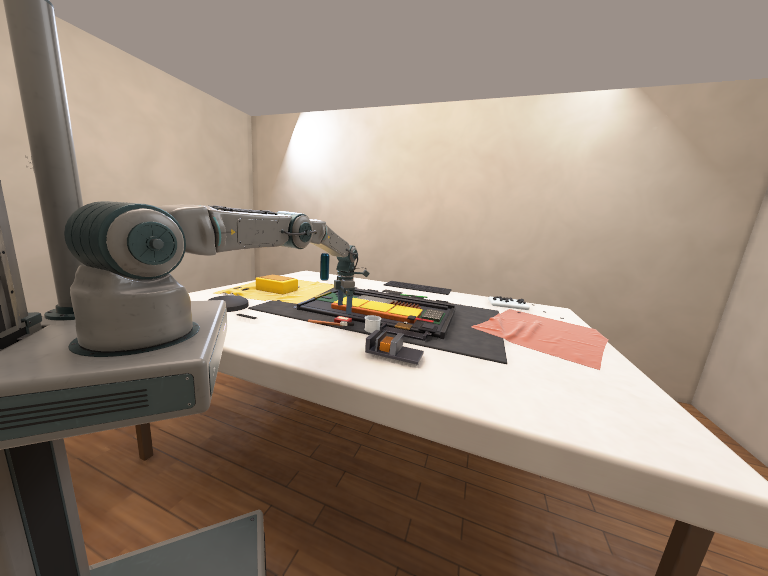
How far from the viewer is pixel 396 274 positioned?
2.783 metres

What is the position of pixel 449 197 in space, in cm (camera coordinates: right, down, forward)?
(59.1, -81.7, 248.2)

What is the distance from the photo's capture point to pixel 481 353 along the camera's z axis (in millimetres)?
974

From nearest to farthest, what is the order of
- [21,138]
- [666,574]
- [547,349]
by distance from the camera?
[666,574] < [547,349] < [21,138]

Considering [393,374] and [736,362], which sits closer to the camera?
[393,374]

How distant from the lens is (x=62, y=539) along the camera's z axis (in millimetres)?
509

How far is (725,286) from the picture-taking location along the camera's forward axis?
1.954 m

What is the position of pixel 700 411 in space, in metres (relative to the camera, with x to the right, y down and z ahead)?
(2.353, 0.918, 2.046)

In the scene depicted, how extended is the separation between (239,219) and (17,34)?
15.37 inches

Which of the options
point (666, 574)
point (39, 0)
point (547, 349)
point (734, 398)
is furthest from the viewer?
point (734, 398)

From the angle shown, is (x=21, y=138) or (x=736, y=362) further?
(x=736, y=362)

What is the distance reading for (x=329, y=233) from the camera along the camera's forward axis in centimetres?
92.1

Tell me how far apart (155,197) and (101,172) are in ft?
1.174

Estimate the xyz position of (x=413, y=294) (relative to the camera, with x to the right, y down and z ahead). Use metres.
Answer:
(0.196, 0.043, 1.828)

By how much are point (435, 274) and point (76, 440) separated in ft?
8.402

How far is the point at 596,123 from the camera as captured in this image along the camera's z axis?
80.35 inches

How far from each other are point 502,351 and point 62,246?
3.852ft

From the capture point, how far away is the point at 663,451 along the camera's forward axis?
0.580m

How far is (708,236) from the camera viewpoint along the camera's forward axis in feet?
6.361

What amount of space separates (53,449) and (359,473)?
1.127m

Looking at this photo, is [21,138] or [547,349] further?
[21,138]

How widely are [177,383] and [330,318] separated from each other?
0.823 metres

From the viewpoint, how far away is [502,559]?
1.012 meters
